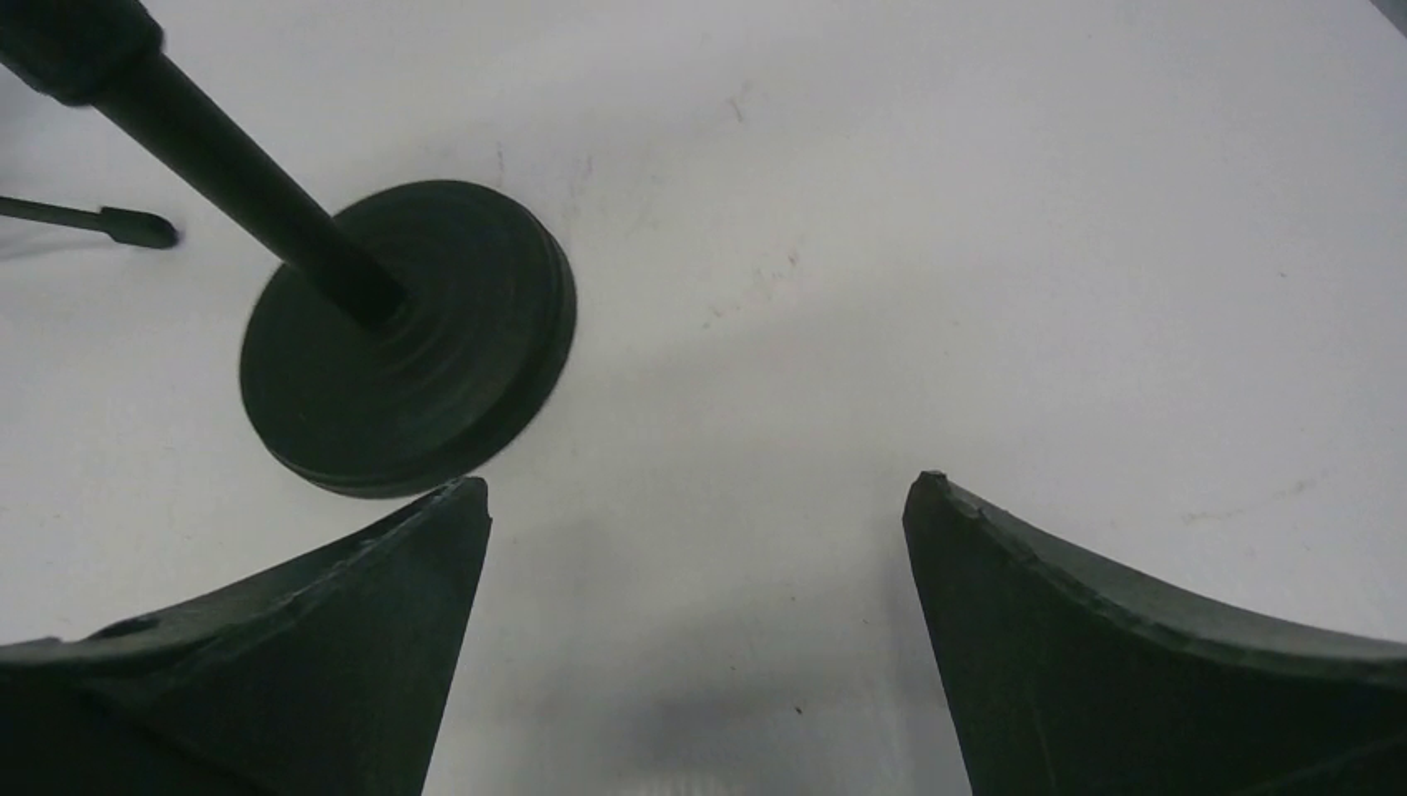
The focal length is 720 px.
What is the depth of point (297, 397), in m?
0.212
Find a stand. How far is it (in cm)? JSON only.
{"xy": [407, 339], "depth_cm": 20.8}
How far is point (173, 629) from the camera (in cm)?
7.2
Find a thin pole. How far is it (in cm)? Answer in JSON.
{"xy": [153, 103], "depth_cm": 14.0}
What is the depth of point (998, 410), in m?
0.185
